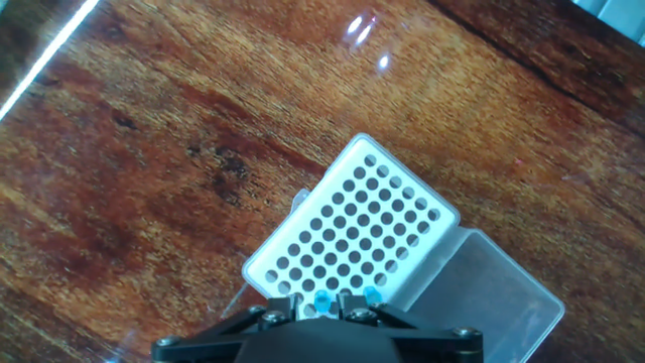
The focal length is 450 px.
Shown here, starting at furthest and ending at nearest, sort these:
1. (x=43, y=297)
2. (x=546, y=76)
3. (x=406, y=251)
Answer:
1. (x=546, y=76)
2. (x=43, y=297)
3. (x=406, y=251)

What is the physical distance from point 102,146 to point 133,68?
64 millimetres

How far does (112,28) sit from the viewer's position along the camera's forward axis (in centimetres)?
35.0

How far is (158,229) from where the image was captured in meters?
0.337

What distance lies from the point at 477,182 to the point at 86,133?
0.972 feet

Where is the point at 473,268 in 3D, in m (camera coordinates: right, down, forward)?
(0.108, 0.067, 0.336)

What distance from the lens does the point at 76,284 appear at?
0.332m

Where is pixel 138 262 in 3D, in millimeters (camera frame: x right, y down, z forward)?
(-137, 62, 335)

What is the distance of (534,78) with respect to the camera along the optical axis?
353 mm

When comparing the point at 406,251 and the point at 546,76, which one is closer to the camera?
the point at 406,251

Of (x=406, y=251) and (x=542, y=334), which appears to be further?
(x=542, y=334)

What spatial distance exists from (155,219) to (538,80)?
0.309 metres

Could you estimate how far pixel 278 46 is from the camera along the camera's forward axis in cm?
35.1

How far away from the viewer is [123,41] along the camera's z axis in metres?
0.349

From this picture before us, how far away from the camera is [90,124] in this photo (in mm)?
343

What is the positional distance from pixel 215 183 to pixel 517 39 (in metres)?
0.257

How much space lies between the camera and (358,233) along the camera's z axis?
28.3 centimetres

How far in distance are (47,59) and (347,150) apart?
0.793 feet

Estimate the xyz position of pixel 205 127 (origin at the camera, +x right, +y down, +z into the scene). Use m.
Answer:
(-0.091, -0.038, 0.345)

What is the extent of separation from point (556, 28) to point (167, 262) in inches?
13.62

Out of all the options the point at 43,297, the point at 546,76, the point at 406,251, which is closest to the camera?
the point at 406,251

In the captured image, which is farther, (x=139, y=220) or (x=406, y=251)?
(x=139, y=220)

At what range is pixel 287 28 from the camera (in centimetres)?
35.3
